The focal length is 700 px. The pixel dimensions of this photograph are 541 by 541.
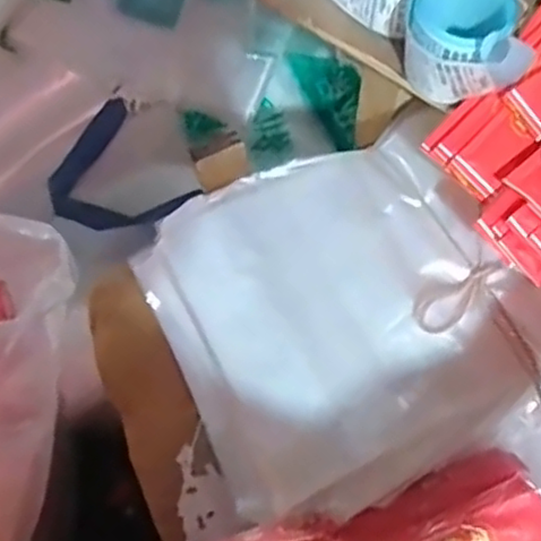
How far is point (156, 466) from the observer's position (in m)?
0.489

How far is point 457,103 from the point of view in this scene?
0.439 meters

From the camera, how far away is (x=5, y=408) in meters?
0.419

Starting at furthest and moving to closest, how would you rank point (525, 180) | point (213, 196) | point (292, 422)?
point (213, 196), point (292, 422), point (525, 180)

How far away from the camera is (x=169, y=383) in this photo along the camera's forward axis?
1.659 feet

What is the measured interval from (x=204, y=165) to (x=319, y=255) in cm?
9.6

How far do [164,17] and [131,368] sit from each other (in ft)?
1.347

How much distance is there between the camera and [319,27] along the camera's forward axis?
0.483 m

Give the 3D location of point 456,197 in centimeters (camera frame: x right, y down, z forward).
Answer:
(13.2, -5.1, 47.8)

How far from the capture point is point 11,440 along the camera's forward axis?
17.44 inches

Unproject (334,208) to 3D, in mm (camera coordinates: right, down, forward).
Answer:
(46, -42, 482)

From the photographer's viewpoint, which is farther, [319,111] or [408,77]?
[319,111]

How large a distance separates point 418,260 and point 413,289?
0.021 m

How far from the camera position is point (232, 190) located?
0.493 meters

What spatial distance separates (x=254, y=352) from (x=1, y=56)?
46.1cm

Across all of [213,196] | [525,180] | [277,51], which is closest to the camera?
[525,180]

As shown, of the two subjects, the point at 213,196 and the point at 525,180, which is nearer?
the point at 525,180

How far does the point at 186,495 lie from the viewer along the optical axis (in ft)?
1.569

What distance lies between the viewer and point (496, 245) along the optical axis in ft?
1.285

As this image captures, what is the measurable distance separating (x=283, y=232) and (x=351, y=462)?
0.528ft

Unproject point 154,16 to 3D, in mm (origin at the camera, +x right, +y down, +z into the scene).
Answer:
(-116, -263, 754)

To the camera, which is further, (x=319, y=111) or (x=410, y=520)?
(x=319, y=111)

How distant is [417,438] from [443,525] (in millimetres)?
54
